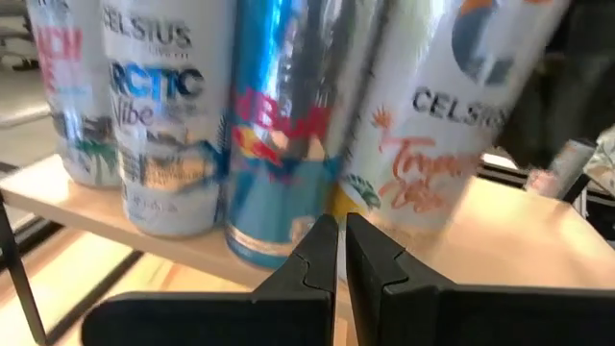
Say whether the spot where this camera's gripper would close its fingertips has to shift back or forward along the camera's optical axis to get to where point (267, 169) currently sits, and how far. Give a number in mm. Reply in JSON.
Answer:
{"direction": "forward", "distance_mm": 24}

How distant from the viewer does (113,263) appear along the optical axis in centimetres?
31.5

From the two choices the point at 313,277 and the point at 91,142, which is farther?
the point at 91,142

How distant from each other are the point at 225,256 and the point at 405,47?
0.126m

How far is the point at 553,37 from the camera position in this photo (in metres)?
0.135

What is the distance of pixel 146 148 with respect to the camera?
0.446 ft

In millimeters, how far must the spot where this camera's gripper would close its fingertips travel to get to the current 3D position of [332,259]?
38

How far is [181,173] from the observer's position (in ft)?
0.470

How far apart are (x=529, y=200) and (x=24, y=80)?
3707 mm

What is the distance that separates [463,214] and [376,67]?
176 millimetres

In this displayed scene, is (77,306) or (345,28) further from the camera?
(77,306)

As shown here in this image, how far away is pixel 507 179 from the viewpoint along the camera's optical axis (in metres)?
0.662

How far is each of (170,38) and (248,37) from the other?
2.8 cm

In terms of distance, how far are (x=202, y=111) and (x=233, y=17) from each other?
4.0 centimetres

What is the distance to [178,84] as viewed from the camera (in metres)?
0.122

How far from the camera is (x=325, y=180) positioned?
140mm

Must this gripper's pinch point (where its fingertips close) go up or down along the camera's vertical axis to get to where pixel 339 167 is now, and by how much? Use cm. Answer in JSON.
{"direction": "up", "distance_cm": 2.3}

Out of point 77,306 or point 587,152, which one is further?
point 587,152

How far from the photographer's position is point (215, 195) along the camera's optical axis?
6.28 inches

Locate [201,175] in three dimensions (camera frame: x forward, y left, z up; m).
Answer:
(0.148, 0.051, 0.000)

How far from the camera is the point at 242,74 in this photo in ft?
0.418

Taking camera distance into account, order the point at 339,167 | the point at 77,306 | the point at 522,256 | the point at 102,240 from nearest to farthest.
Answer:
the point at 339,167
the point at 522,256
the point at 77,306
the point at 102,240

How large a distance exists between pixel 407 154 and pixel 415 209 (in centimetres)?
2.5

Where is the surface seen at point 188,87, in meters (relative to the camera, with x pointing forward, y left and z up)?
(0.124, 0.048, 0.035)

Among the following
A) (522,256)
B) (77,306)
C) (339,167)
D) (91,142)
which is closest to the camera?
(339,167)

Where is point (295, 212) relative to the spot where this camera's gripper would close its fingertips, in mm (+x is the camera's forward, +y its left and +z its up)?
(34, 17, 2)

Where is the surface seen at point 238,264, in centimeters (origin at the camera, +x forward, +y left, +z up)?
(15.7, 3.6, -4.5)
